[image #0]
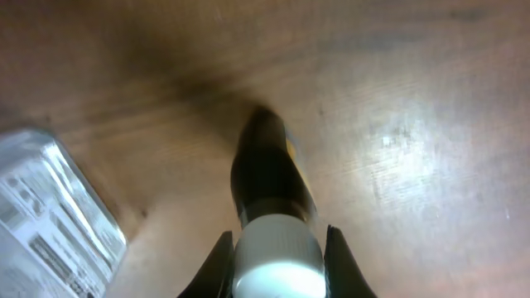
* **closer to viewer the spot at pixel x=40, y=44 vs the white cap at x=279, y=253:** the white cap at x=279, y=253
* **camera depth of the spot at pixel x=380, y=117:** 6.9 inches
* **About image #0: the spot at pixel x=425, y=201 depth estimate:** 8.2 inches
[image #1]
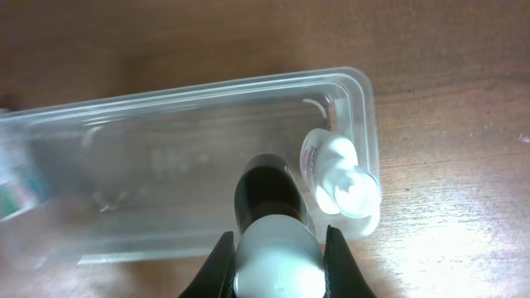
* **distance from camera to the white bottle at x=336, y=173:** 7.6 inches
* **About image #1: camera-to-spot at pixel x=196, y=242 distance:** 12.9 inches
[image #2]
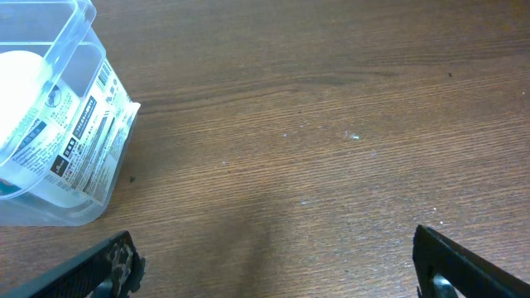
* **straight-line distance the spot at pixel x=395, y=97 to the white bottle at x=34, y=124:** 10.4 inches
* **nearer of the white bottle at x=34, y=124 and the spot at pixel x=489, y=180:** the white bottle at x=34, y=124
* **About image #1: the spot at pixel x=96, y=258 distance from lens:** 13.4 inches
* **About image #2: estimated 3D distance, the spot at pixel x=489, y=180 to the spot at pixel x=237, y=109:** 8.1 inches
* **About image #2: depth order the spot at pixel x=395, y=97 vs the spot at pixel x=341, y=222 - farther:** the spot at pixel x=395, y=97
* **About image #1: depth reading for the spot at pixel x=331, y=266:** 2.6 inches
